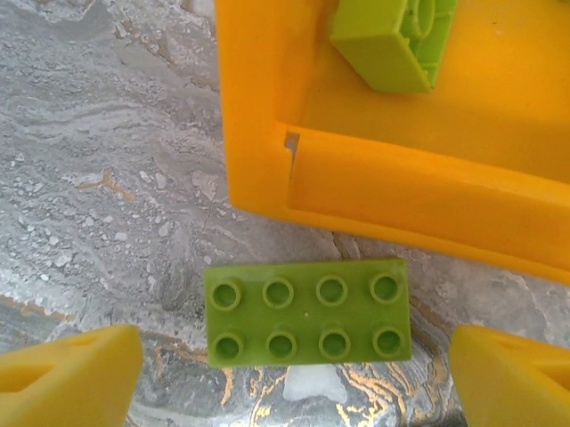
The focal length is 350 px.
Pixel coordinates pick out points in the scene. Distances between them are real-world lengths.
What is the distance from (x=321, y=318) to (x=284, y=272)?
18mm

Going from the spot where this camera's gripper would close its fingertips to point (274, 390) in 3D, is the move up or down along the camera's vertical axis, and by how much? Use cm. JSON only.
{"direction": "down", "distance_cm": 2.5}

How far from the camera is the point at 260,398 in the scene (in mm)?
118

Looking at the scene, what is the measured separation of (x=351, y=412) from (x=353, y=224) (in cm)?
7.2

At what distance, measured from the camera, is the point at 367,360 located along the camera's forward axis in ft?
0.349

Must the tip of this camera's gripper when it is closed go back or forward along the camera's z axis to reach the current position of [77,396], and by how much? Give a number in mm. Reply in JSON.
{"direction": "back", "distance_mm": 25}

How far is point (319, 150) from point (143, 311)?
8.7cm

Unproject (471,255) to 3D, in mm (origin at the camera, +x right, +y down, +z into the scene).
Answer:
(45, 10, 85)

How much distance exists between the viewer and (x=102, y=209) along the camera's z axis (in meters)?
0.122

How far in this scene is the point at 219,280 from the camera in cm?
11.0

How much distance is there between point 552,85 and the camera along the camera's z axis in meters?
0.112

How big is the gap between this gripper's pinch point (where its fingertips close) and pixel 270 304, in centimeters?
1.7

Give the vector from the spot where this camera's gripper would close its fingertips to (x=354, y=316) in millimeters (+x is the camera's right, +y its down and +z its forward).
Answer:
(19, -3, 15)

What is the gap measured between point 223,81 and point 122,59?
8.2 cm

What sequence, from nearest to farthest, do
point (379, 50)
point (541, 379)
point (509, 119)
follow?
1. point (541, 379)
2. point (379, 50)
3. point (509, 119)

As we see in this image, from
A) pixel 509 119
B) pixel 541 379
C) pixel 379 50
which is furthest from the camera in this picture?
pixel 509 119

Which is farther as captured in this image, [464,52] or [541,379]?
[464,52]

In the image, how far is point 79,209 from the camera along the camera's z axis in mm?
122

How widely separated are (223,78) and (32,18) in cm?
11.1

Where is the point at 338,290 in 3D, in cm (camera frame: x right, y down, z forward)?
(1.5, 2.4, 10.8)

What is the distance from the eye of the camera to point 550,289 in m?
0.114

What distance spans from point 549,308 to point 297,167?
0.101 metres

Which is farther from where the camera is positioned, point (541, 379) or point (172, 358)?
point (172, 358)

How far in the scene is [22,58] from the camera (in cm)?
12.4

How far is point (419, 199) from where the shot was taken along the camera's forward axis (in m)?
0.076

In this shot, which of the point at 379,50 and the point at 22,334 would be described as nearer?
the point at 379,50

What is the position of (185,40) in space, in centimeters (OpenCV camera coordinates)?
(-3.6, -6.1, 12.1)
